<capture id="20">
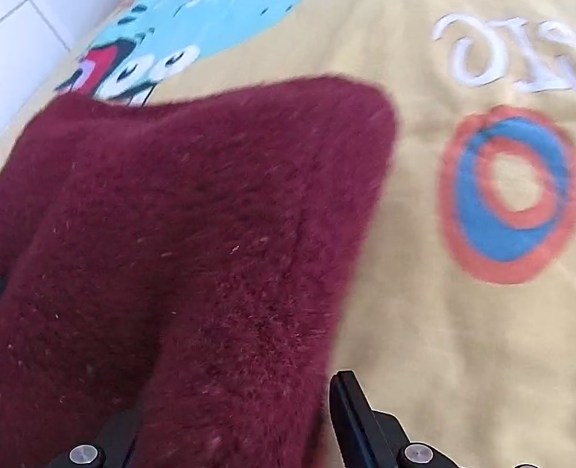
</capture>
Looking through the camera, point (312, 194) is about 119 millimeters away.
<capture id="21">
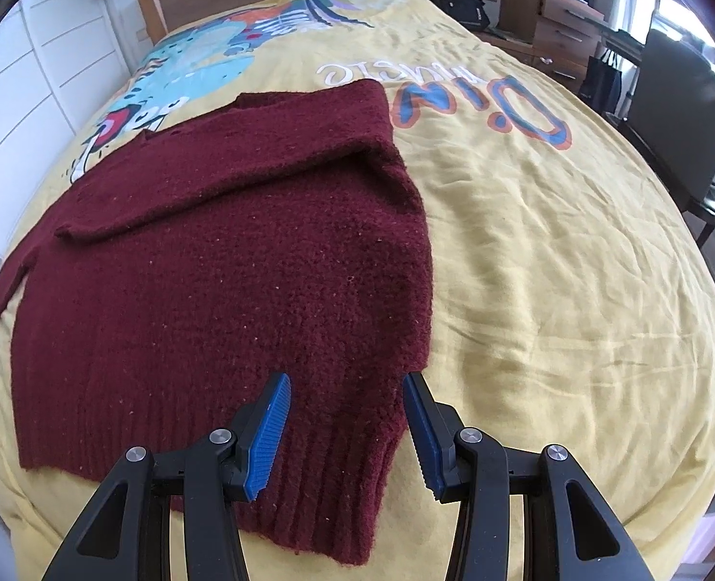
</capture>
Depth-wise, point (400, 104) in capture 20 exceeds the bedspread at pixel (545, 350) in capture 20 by 105 millimeters.
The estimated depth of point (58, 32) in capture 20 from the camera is 1081 millimeters.
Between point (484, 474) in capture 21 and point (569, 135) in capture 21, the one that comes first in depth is point (484, 474) in capture 21.
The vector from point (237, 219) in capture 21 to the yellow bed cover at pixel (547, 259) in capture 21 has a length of 247 millimeters.
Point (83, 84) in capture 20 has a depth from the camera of 495 millimeters.
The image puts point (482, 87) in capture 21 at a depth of 354 millimeters.
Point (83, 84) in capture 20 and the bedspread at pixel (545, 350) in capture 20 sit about 614 millimeters from each other.
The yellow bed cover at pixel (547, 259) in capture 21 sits 198 millimeters from the camera.
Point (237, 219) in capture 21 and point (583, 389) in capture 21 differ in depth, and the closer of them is point (583, 389) in capture 21.
